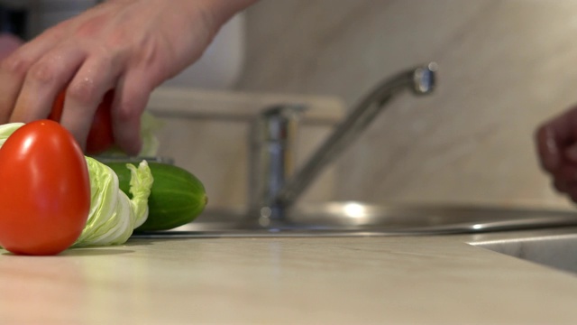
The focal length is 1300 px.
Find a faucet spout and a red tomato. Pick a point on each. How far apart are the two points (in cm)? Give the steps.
Faucet spout: at (356, 127), depth ~ 129.3 cm
Red tomato: at (97, 125), depth ~ 98.5 cm
Offset across the image ~ 21.2 cm
Depth offset = 129.3 - 98.5 = 30.8 cm
Straight-line distance = sqrt(offset across the image**2 + depth offset**2) = sqrt(21.2**2 + 30.8**2) = 37.4 cm
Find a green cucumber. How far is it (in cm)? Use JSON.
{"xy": [167, 195], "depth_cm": 90.1}
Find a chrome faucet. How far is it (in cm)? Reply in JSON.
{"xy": [283, 136], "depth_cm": 147.8}
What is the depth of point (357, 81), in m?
1.850
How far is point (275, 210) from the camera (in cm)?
141.5
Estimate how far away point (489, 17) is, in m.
1.882
